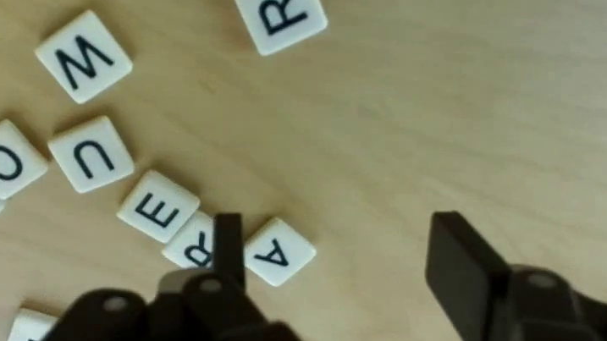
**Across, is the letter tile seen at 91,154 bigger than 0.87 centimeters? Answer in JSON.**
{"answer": true}

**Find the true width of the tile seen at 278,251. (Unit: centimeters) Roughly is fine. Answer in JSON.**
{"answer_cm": 2}

